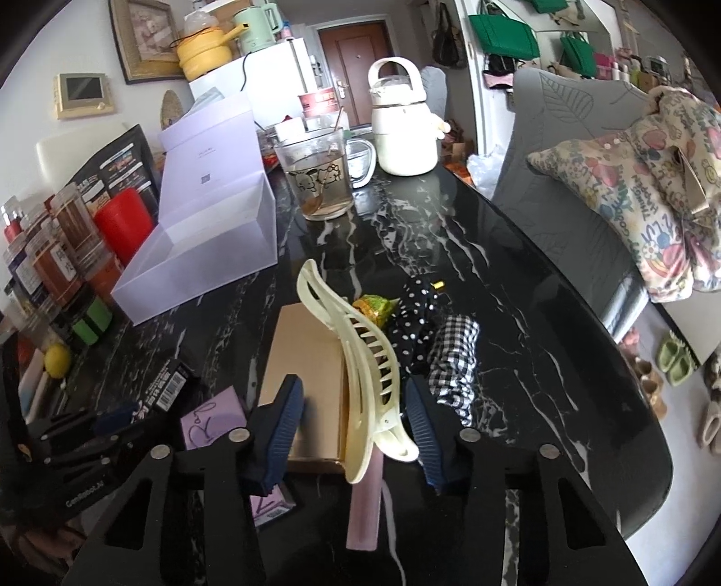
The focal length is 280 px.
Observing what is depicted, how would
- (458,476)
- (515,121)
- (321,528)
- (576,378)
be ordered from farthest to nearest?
(515,121)
(576,378)
(321,528)
(458,476)

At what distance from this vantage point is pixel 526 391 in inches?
5.40

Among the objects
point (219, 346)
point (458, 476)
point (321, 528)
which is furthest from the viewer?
point (219, 346)

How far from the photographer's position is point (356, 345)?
13.0cm

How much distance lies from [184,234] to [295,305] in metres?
0.40

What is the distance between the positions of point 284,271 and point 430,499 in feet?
0.79

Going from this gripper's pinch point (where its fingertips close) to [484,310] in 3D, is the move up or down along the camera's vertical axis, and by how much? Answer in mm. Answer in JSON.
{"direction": "up", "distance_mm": 34}

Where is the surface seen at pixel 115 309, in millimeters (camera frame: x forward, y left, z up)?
(333, 395, -3)

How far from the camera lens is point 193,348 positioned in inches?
8.98

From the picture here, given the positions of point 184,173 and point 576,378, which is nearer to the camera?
point 576,378

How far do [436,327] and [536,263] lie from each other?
132mm

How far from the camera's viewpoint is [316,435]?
0.11m

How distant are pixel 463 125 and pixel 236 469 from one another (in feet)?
8.19

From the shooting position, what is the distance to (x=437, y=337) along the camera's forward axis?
159 millimetres

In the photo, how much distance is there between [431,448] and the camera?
77 mm

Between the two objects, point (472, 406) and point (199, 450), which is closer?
point (199, 450)

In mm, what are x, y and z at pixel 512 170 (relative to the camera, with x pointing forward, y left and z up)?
(435, -312, 271)

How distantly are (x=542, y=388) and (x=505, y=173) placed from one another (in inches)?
19.55

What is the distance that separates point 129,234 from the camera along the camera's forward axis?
1.139 feet

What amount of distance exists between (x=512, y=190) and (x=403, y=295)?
0.44 m

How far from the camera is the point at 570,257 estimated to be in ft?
1.01

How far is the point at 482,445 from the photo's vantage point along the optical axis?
0.225 ft

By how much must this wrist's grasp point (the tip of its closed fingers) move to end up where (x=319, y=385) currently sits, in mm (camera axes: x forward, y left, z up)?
(3, 18, -2)

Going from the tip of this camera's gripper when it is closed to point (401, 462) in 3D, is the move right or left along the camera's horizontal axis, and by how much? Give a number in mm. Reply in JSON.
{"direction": "right", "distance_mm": 24}

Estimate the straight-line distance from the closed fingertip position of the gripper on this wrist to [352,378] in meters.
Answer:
0.003

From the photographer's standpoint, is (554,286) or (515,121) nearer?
(554,286)

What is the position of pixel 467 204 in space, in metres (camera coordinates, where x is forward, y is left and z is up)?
(0.303, -0.138, 0.125)
